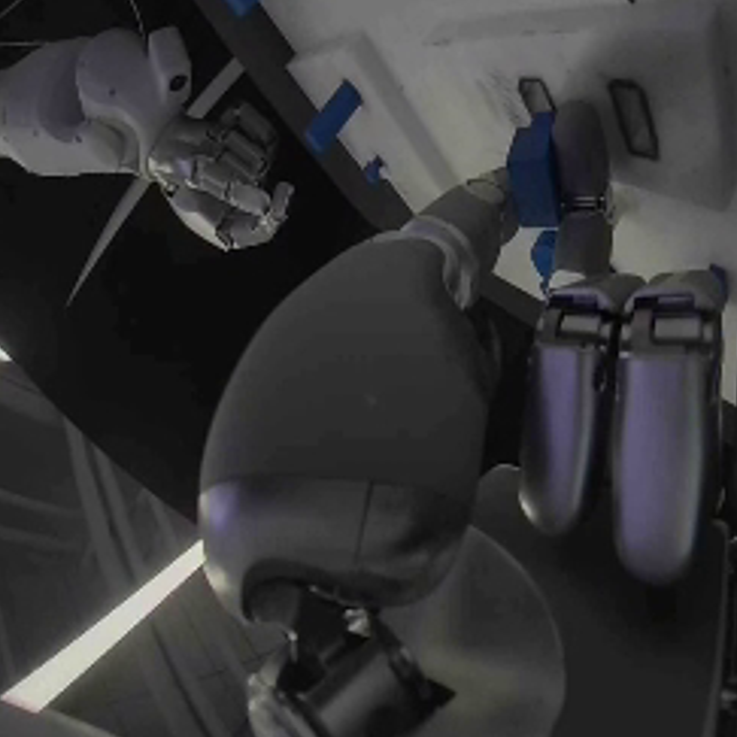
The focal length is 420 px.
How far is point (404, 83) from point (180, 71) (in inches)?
9.90

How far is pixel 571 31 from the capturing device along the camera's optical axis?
81 mm

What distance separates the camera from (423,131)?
0.225 m

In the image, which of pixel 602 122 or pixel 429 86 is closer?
pixel 602 122

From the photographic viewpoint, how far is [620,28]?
6.8 centimetres

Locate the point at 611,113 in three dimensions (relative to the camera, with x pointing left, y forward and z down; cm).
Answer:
(-6.6, 9.1, -5.6)

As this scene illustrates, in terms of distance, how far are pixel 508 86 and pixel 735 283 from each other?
0.105m

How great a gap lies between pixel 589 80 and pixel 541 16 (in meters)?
0.022

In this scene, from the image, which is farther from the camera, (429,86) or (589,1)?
(429,86)

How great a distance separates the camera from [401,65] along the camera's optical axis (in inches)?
7.41

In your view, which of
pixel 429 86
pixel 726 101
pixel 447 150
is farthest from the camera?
pixel 447 150

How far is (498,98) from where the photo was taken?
0.131 meters

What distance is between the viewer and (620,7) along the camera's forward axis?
0.227 ft

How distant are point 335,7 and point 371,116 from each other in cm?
6.1

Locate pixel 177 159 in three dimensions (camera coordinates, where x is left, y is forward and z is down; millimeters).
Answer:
(184, 351, -137)

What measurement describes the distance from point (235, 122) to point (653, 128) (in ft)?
1.289

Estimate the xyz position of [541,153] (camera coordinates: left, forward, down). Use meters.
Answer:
(-0.048, 0.102, -0.048)

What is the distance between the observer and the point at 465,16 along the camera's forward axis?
0.400 ft

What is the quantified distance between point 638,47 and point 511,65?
1.98 inches

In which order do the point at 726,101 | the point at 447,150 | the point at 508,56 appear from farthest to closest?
the point at 447,150 > the point at 508,56 > the point at 726,101

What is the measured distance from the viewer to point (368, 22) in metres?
0.181

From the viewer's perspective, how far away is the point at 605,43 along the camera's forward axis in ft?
0.246
